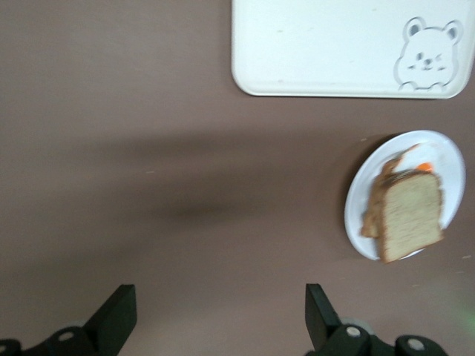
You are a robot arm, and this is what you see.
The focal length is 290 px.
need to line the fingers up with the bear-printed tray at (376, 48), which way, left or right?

right

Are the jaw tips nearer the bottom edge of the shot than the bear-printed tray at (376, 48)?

yes

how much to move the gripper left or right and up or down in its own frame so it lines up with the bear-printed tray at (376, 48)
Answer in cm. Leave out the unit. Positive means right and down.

[20.4, -22.9]

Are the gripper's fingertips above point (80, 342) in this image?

yes

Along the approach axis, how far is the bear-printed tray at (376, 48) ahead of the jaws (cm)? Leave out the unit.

26.1

